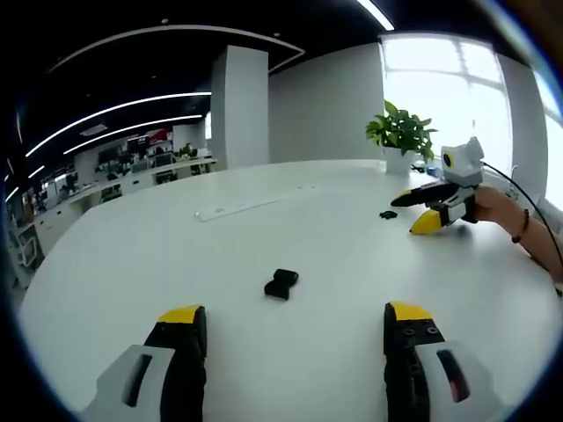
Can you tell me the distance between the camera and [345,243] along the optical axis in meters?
0.202

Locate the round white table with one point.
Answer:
[131, 263]

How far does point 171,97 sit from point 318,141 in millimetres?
4151

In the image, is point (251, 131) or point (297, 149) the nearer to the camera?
point (251, 131)

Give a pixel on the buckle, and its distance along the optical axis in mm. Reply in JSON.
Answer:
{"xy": [281, 285], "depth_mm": 136}

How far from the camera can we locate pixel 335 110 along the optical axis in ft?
7.581

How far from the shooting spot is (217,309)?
119mm

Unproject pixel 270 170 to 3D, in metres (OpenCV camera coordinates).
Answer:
(-0.074, -0.195, 0.709)

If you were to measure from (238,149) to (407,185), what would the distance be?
2.386m

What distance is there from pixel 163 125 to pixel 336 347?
246.80 inches

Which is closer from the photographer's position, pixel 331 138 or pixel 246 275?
pixel 246 275

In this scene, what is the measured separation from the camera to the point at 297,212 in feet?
0.955

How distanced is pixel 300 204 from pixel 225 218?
13.0 centimetres

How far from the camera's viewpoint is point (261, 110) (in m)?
2.476

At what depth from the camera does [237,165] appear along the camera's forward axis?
2.502 m

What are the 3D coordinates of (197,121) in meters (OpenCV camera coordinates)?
(-2.772, -2.959, 4.536)

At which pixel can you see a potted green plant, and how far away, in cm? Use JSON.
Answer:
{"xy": [403, 133], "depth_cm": 66.0}

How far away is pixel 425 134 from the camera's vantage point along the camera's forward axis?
2.086 feet

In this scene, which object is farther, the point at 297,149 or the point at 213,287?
the point at 297,149

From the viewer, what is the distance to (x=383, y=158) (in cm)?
202.9
